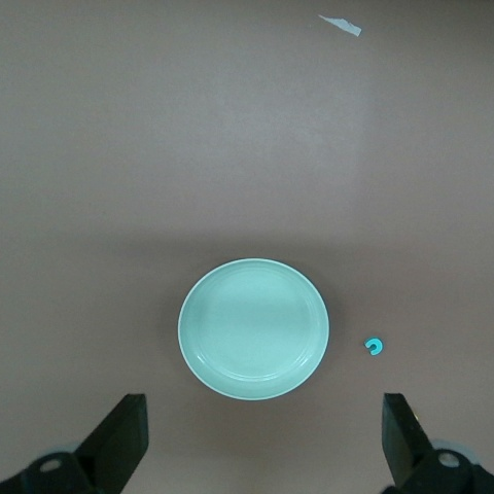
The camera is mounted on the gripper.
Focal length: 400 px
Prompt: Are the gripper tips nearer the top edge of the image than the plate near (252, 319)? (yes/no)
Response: No.

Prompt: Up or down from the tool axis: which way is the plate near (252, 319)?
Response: Down.

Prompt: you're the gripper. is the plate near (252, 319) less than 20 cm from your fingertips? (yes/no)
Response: No.

